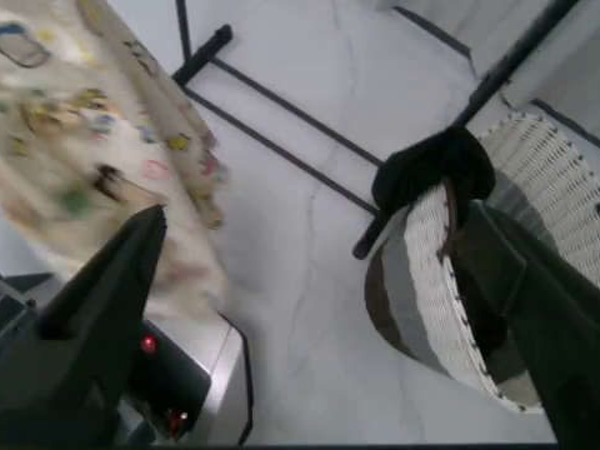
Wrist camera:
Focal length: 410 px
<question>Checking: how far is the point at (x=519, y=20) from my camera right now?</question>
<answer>It's about 1.194 m away.</answer>
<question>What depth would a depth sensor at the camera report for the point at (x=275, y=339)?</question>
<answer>Estimated at 0.989 m.</answer>
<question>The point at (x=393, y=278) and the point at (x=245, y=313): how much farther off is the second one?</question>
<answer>Close to 0.139 m.</answer>
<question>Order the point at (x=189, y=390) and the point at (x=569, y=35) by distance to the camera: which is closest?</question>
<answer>It's the point at (x=189, y=390).</answer>
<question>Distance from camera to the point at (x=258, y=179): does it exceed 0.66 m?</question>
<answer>yes</answer>
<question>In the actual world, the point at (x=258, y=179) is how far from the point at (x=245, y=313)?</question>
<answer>0.368 m</answer>
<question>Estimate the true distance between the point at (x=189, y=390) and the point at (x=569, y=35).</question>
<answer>About 1.269 m, straight-line.</answer>
